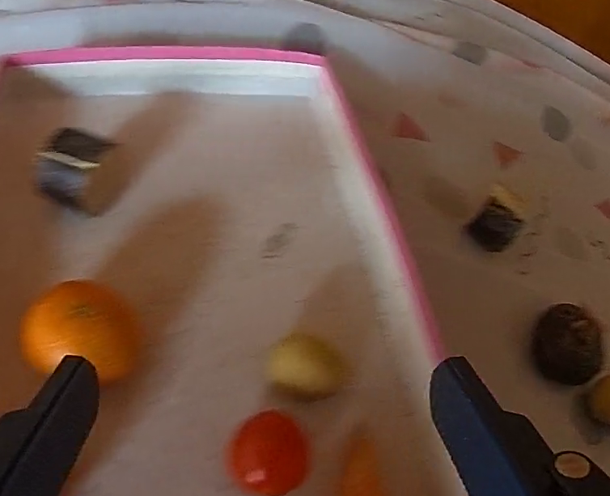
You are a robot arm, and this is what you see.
Question: Estimate how far from the lens pixel (16, 99) is. In metres, please. Tell me briefly.
Answer: Roughly 0.238 m from the viewpoint.

Question: What's the depth of pixel (578, 356) in this frame? In metres, please. Tell me briefly.
Answer: 0.228 m from the camera.

Question: Distance from camera: which is greater, pixel (166, 411) or pixel (2, 12)? Answer in a sentence.
Answer: The farther one is pixel (2, 12).

Question: Which sits further from the lens, pixel (485, 286) or pixel (155, 389)? Answer in a sentence.
Answer: I think pixel (485, 286).

Question: I'd like the distance from the camera to pixel (208, 184). In metres, please. Answer in a sentence.
Answer: Pixel (208, 184) sits about 0.245 m away.

